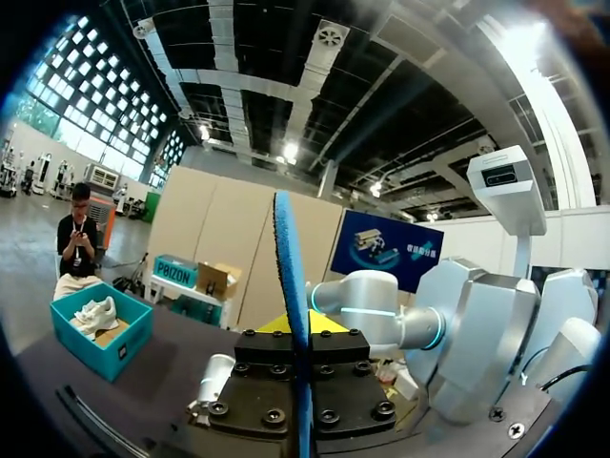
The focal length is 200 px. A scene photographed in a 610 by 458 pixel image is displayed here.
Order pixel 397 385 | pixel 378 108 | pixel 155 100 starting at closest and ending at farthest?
pixel 397 385
pixel 378 108
pixel 155 100

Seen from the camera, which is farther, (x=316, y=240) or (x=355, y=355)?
(x=316, y=240)

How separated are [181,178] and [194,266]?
138.1 cm

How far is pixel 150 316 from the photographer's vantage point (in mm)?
581

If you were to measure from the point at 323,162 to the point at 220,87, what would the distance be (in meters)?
4.707

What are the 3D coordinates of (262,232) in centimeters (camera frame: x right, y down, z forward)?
(-46.9, -1.7, 228.6)

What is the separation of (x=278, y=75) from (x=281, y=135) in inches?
109.98

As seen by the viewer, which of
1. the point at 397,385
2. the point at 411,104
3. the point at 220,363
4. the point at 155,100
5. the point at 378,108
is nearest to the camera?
the point at 220,363

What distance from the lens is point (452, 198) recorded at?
5823 mm

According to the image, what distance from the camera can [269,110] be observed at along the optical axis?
5.494 meters

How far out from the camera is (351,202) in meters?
8.413

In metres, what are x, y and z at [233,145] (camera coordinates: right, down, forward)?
(-2.895, -3.682, 7.494)

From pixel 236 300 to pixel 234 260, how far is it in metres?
0.479

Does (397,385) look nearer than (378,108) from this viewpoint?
Yes

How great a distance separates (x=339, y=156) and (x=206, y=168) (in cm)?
566.2

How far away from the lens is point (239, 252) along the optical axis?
2.256m

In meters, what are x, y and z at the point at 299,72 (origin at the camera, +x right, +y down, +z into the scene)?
(-0.087, -3.859, 3.675)

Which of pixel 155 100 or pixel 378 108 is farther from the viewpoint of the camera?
pixel 155 100

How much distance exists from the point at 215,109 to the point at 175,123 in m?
2.871

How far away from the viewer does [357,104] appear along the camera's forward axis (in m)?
4.267

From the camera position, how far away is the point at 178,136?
23.744ft

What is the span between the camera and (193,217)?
2235mm

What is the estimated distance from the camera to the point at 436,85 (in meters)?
2.616
